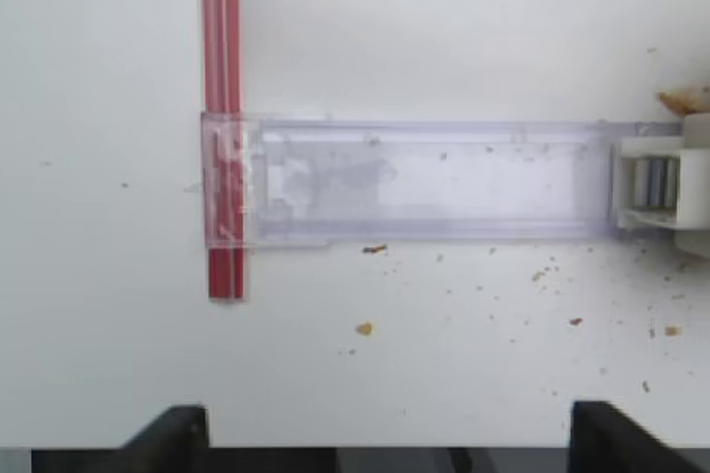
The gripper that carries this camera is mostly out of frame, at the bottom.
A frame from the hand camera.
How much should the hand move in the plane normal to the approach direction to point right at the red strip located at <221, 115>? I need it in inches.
Left: 1.9 in and up: 1.3 in.
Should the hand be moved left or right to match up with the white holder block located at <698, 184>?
Right.
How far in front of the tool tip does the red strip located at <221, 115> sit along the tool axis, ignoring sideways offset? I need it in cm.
12.3 cm.
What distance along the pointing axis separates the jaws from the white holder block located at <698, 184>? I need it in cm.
8.2 cm.
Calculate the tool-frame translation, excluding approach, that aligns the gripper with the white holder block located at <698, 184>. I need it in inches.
Right: 3.0 in and up: 0.9 in.
